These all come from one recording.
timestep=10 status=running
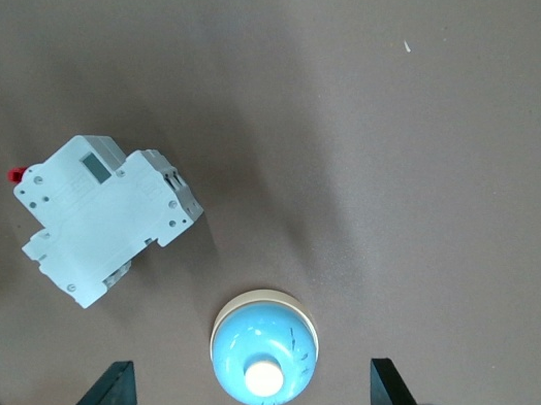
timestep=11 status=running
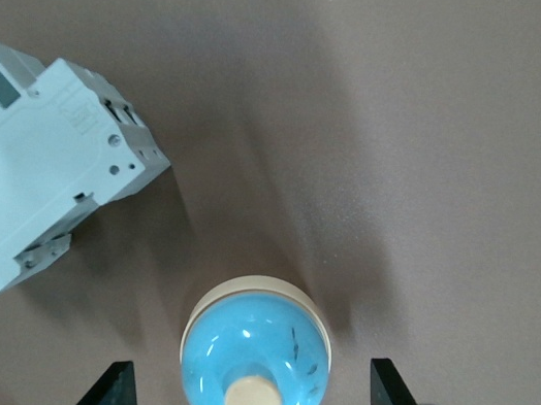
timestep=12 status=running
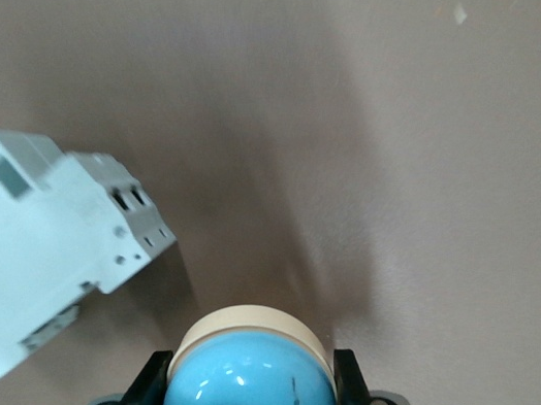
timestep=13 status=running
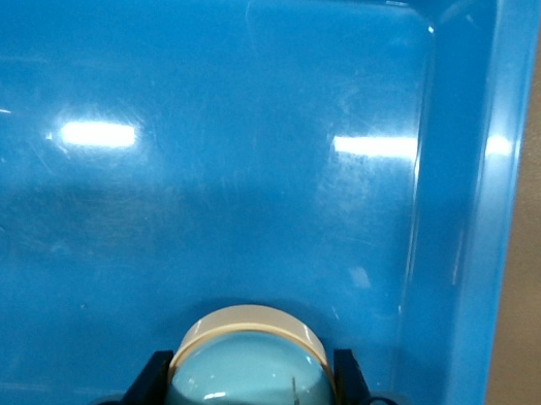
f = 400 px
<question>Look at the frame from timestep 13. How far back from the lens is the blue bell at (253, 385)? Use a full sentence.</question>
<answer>From the look of it, the blue bell at (253, 385) is 12.1 centimetres from the camera.</answer>
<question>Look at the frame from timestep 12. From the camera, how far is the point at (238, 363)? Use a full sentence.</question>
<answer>The camera is separated from the point at (238, 363) by 12.1 centimetres.</answer>
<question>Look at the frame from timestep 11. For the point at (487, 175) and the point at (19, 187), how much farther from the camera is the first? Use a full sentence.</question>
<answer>Along the depth axis, the point at (487, 175) lies beyond the point at (19, 187) by 3.4 centimetres.</answer>
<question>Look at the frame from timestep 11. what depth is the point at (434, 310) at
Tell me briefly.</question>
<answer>The camera depth at the point at (434, 310) is 17.3 centimetres.</answer>
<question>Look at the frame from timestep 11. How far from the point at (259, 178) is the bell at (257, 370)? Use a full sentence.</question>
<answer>A string stretched from the bell at (257, 370) to the point at (259, 178) would measure 7.4 centimetres.</answer>
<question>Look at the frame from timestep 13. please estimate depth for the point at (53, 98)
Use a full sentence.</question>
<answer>In camera coordinates, the point at (53, 98) has a depth of 16.3 centimetres.</answer>
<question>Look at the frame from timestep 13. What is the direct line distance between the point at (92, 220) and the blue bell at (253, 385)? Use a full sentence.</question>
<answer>As the crow flies, the point at (92, 220) to the blue bell at (253, 385) is 9.5 centimetres.</answer>
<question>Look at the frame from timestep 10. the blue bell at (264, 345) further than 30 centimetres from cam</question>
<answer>No</answer>
